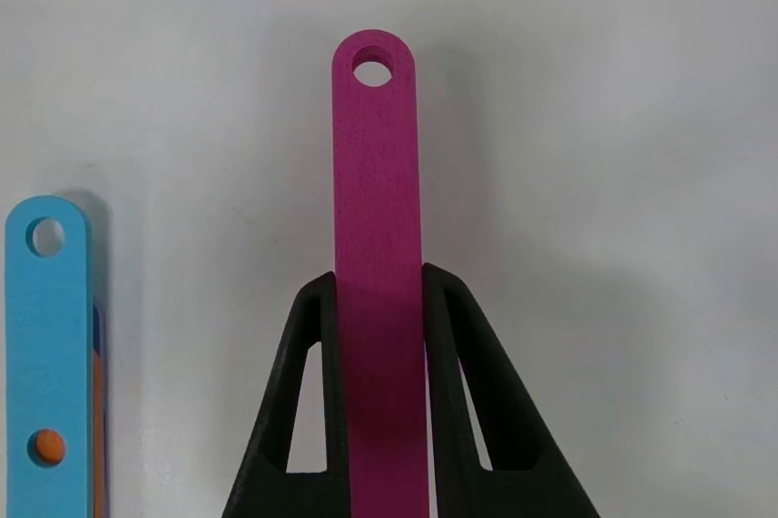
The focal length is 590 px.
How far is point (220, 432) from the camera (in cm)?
14.8
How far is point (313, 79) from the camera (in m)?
0.15
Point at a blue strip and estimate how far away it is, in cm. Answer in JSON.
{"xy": [47, 416], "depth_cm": 13.9}
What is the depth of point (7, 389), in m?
0.14
